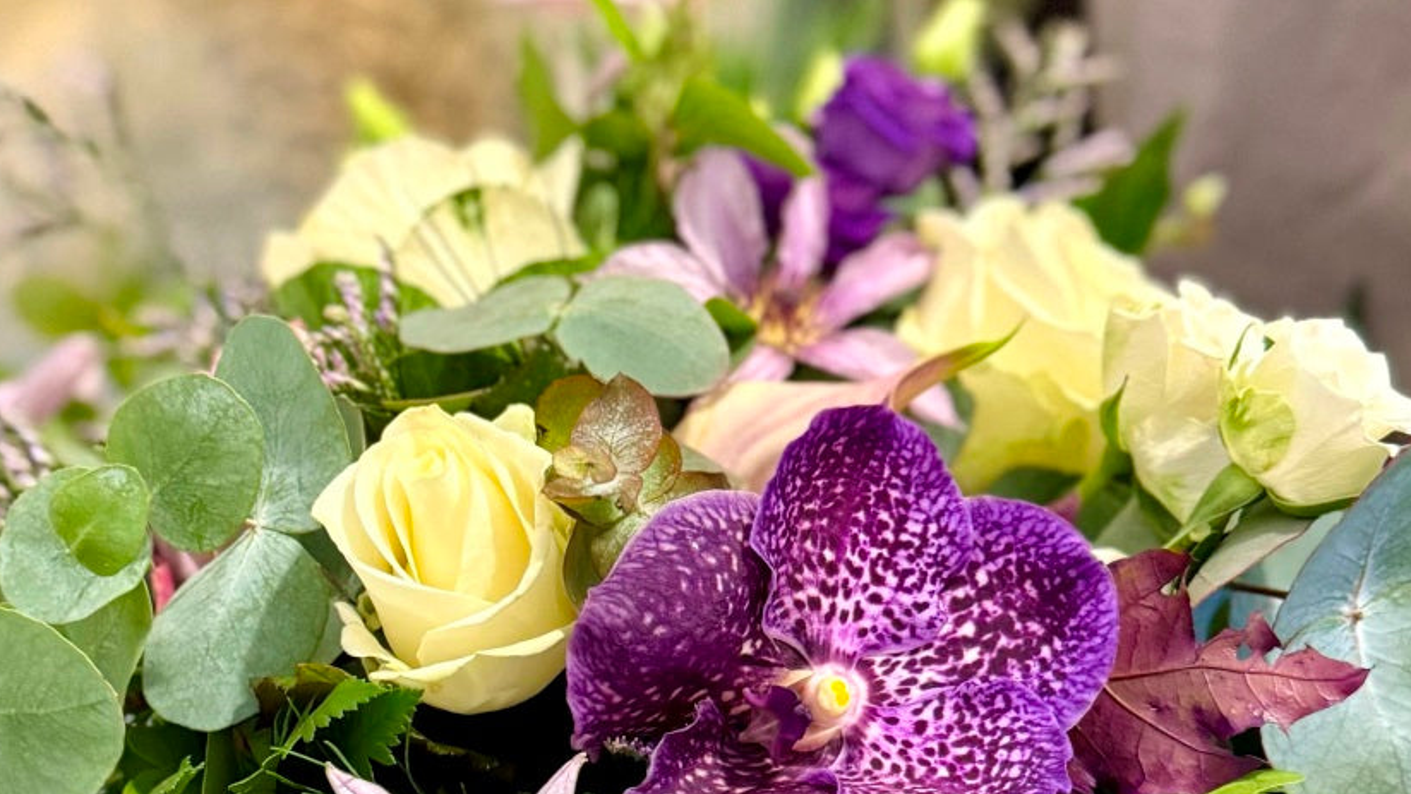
the depth at the spot at pixel x=1159, y=739? Roughly is fine. Use a full sentence.
The photo places the spot at pixel x=1159, y=739 at a depth of 15 inches.
Looking at this photo, what's the depth of the burgundy leaf near x=1190, y=690? Roughly is fine. Use a full sentence.
Looking through the camera, the burgundy leaf near x=1190, y=690 is about 15 inches away.
how far the burgundy leaf near x=1190, y=690 from the yellow-cream rose near x=439, y=215
Roughly is fine. Use a full sentence.
The estimated distance from the yellow-cream rose near x=439, y=215 to the burgundy leaf near x=1190, y=690 is 7 inches.
How far away from the viewer does the spot at pixel x=268, y=191 sit? Roughly is fine. Use a full sentence.
The scene depth at the spot at pixel x=268, y=191 is 29 inches.
